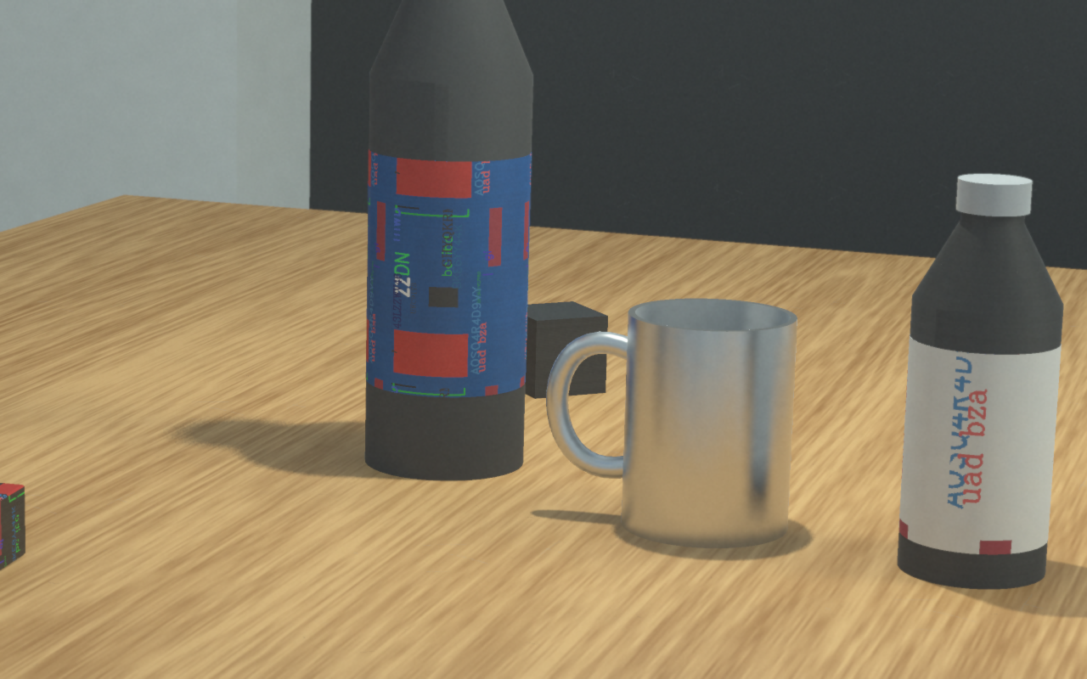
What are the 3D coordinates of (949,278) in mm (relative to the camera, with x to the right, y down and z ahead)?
(165, -25, 1079)

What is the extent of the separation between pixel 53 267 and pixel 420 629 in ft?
2.588

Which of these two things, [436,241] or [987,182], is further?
[436,241]

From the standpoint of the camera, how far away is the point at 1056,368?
1.088 m

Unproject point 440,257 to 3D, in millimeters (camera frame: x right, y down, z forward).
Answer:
(-47, -37, 1215)

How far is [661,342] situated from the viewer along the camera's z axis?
3.704 feet

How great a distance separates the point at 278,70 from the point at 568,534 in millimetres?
2616

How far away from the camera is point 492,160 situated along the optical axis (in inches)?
47.72

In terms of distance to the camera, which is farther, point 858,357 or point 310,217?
point 310,217

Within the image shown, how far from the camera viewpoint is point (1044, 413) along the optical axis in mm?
1085

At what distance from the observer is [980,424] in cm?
107.7

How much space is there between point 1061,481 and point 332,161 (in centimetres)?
302.6

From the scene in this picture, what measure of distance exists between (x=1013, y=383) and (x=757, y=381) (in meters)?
0.114

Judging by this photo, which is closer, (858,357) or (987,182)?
(987,182)

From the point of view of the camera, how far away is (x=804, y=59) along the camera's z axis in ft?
14.672

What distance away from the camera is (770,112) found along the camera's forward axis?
14.663ft

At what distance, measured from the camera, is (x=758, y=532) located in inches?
45.07

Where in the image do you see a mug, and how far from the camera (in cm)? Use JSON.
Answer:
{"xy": [695, 420], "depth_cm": 112.9}
